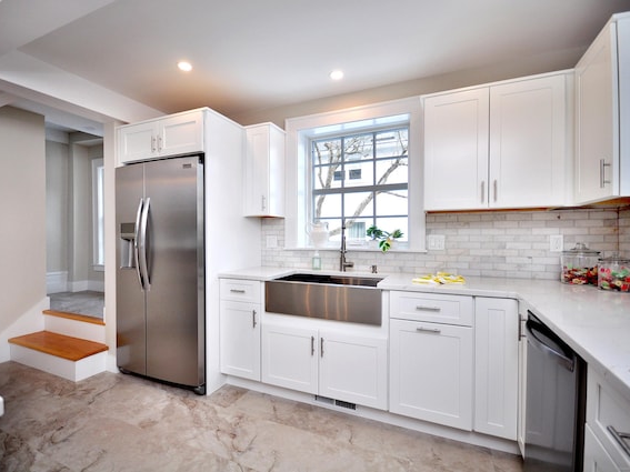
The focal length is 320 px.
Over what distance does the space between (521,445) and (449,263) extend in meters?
1.19

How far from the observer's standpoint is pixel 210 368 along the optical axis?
2.45m

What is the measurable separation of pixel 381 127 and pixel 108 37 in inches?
85.1

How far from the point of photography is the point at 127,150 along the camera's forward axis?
2.70 m

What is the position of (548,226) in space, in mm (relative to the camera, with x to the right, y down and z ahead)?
(1614, -70, 2291)

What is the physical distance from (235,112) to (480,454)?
3401 mm

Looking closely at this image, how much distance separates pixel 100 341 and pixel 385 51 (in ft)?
11.6

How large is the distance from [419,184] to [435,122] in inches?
20.4

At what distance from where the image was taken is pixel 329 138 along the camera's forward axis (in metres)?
3.16

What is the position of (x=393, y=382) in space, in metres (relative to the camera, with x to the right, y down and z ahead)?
(0.49, 0.92, 2.03)

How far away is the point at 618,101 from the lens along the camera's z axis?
153cm

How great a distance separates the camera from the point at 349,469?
66.8 inches

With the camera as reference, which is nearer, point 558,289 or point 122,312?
point 558,289

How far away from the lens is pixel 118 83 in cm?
257

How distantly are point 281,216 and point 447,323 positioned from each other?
1713 millimetres

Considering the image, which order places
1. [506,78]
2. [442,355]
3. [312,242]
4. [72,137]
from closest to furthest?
[442,355] < [506,78] < [312,242] < [72,137]

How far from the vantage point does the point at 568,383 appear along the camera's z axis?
1135 millimetres

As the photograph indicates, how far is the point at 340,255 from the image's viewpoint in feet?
9.33

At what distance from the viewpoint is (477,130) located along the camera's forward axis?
2.18m

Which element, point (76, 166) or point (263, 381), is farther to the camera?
point (76, 166)

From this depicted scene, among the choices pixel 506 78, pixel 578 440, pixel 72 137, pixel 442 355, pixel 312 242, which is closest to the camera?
pixel 578 440

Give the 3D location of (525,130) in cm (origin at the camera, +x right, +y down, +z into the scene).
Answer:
(132, -67, 208)

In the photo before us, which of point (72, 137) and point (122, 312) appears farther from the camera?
point (72, 137)
